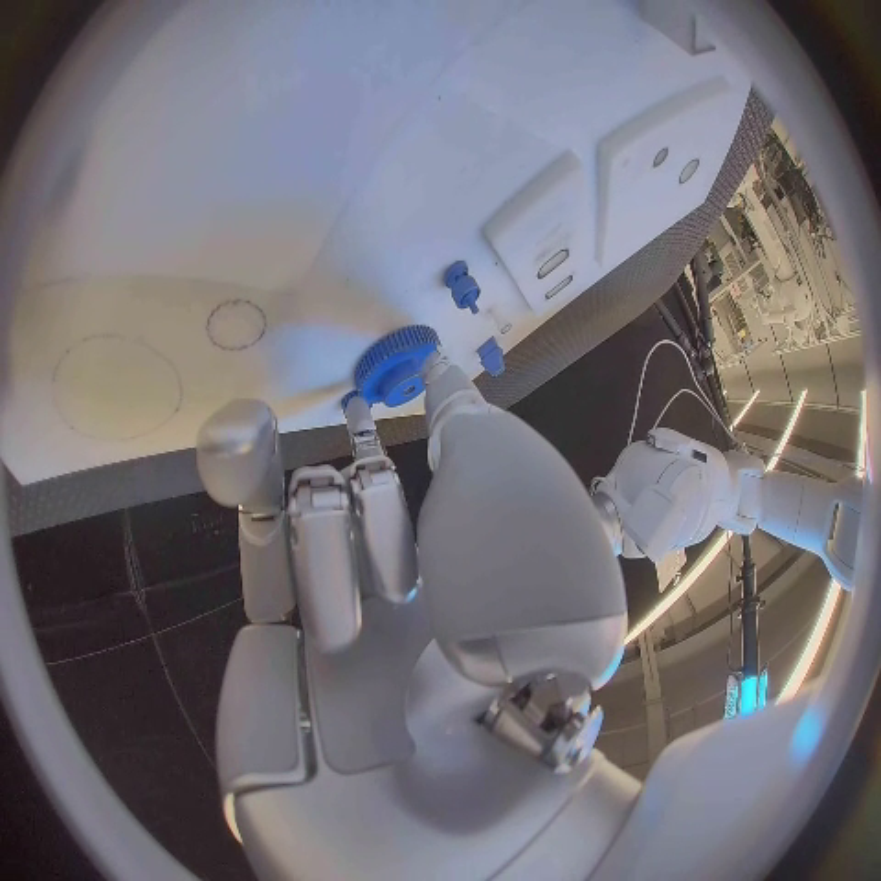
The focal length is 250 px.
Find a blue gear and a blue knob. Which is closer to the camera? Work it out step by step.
Blue gear: at (390, 371), depth ≈ 14.3 cm
Blue knob: at (463, 289), depth ≈ 10.9 cm
Depths: 10.9 < 14.3
Closer to the camera: blue knob
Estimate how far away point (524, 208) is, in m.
0.085
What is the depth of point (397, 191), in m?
0.065
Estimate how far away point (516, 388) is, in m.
0.477
